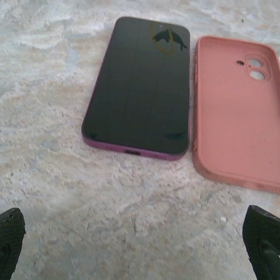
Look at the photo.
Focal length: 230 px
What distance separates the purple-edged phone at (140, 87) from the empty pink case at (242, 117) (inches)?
around 3.2 inches
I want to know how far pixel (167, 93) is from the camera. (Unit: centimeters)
around 17.2 centimeters
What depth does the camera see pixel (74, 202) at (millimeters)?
around 126 millimeters
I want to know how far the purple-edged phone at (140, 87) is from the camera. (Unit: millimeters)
around 171 millimeters
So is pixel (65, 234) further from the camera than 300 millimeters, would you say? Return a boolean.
false
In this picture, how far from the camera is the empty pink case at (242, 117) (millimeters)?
around 175 millimeters
